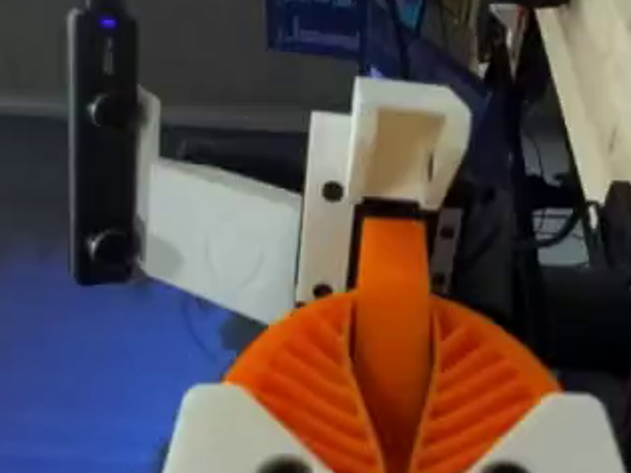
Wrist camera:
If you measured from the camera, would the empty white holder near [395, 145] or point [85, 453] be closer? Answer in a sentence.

The empty white holder near [395, 145] is the nearer one.

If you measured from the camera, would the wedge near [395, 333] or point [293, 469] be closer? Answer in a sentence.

Point [293, 469] is the nearer one.

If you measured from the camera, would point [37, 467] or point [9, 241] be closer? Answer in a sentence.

Point [37, 467] is the nearer one.

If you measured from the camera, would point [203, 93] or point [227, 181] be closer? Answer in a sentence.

Point [227, 181] is the nearer one.

